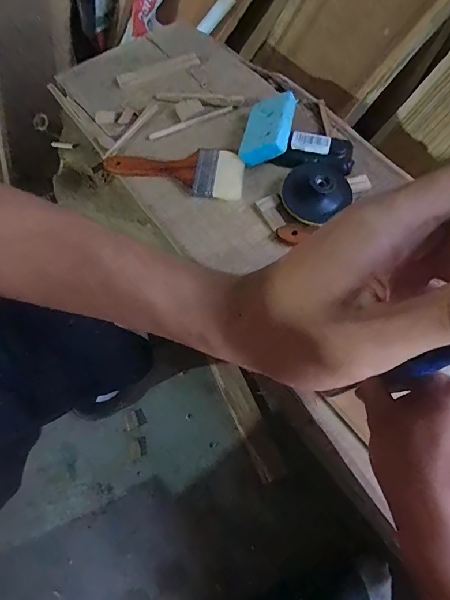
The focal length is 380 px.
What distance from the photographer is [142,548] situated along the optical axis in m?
0.584

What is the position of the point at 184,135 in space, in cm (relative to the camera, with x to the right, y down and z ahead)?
(-5.8, -23.6, 54.7)

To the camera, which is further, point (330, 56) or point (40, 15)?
point (40, 15)

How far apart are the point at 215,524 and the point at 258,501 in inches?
3.03

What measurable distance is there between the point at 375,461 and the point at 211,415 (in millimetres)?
449

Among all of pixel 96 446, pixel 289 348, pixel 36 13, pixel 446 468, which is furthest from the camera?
pixel 36 13

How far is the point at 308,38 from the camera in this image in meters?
0.670

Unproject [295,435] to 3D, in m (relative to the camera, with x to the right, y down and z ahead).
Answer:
(0.120, 0.233, 0.653)

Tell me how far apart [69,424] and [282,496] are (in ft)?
1.212

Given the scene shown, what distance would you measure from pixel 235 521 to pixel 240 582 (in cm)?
7.9

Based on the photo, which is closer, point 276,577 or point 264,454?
point 276,577

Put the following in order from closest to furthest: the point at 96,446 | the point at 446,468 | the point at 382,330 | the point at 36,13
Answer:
the point at 382,330 → the point at 446,468 → the point at 96,446 → the point at 36,13

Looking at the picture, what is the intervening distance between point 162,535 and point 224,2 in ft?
3.076

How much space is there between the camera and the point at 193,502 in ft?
2.040

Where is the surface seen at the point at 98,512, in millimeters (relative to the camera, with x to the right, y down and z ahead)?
(-201, 337, 604)

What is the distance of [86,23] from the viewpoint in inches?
31.75

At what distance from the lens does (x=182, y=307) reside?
181 mm

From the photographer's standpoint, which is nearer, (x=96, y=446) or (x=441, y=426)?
(x=441, y=426)

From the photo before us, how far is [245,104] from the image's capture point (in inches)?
21.22

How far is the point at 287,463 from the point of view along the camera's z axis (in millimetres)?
638

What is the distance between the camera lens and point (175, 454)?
0.650 metres

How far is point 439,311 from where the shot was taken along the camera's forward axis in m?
0.116

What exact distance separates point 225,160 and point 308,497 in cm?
52.5
